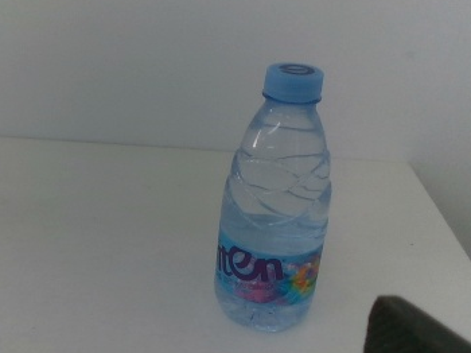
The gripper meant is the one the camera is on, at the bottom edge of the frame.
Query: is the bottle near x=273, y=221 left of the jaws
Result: no
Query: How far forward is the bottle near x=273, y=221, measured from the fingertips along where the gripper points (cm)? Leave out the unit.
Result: 22
